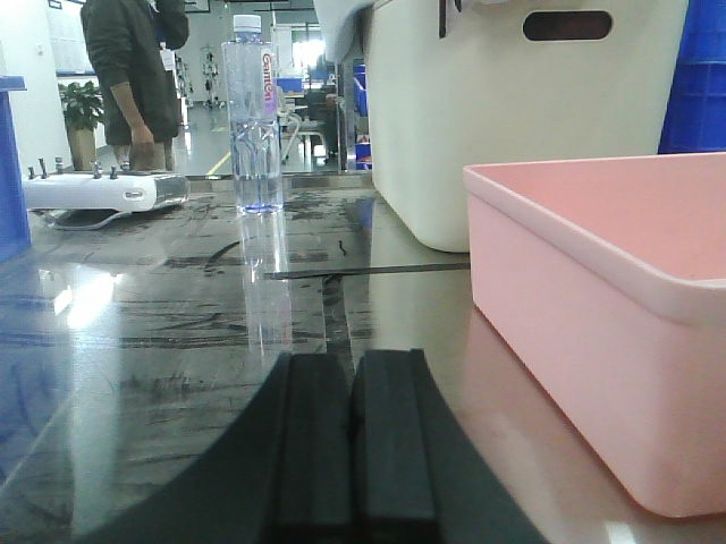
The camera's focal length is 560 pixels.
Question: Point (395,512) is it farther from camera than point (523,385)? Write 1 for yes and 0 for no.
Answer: 0

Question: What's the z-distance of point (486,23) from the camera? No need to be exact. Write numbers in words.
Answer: forty-four centimetres

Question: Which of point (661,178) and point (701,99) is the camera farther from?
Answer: point (701,99)

